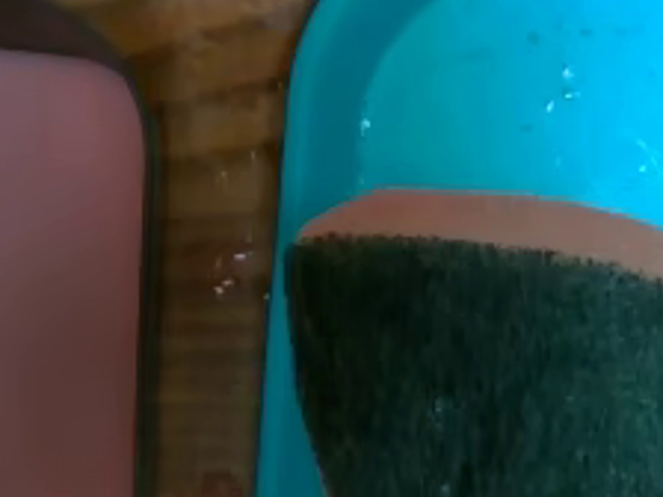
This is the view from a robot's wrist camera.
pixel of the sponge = [575, 433]
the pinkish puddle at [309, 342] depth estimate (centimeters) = Not in the image.
